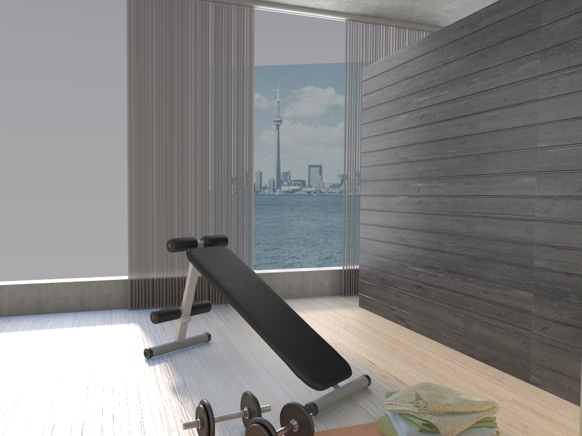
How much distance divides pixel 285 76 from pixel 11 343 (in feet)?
106

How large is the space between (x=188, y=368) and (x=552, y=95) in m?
2.46

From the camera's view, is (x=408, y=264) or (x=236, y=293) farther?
(x=408, y=264)

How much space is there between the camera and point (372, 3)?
15.1 ft

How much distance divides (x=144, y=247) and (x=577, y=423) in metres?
3.39

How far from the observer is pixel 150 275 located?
439 cm

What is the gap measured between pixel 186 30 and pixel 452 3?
2408 mm

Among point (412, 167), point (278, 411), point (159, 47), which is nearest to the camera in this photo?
point (278, 411)

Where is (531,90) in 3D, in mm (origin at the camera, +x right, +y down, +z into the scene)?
(1284, -681, 2689)

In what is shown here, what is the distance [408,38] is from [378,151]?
64.9 inches

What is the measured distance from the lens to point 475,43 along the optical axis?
3.10 meters

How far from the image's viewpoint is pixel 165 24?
14.3 feet

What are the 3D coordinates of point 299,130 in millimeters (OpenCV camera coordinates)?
(594, -5921, 33983)

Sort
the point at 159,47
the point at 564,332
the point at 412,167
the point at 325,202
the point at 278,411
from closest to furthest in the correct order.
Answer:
the point at 278,411, the point at 564,332, the point at 412,167, the point at 159,47, the point at 325,202

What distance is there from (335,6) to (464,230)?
8.59 feet

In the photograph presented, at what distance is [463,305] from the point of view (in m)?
3.22

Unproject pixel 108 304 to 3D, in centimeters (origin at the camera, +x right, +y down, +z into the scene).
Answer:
(-158, 75, 436)

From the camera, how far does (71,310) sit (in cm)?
426

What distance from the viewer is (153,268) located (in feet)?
14.5

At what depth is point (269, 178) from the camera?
1359 inches

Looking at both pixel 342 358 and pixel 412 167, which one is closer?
pixel 342 358

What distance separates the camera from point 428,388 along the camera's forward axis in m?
2.20

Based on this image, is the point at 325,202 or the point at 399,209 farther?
the point at 325,202
